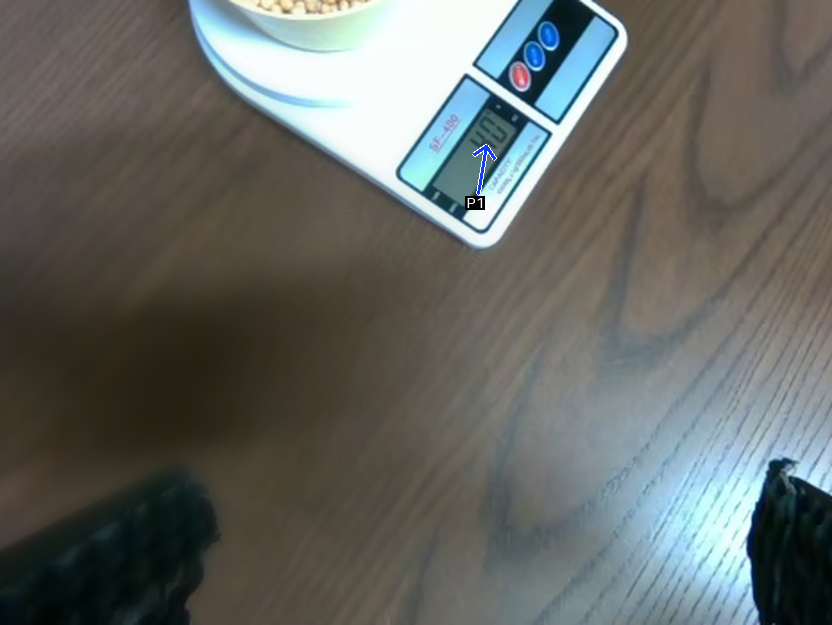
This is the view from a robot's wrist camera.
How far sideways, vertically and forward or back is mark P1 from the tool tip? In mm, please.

0 millimetres to the right, then 13 millimetres up, then 237 millimetres forward

